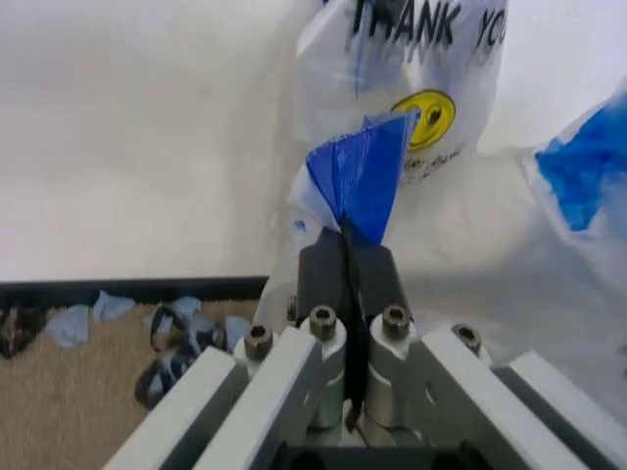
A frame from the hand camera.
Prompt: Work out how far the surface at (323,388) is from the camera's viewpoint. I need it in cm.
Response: 8.5 cm.

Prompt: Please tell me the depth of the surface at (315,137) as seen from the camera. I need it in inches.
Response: 13.8 in.

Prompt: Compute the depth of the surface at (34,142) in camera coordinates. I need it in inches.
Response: 13.6 in.

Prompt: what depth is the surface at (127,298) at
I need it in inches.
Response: 20.5 in.

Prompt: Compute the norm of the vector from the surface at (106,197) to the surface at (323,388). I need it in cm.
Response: 42.9 cm.

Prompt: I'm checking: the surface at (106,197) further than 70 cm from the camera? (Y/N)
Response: N.

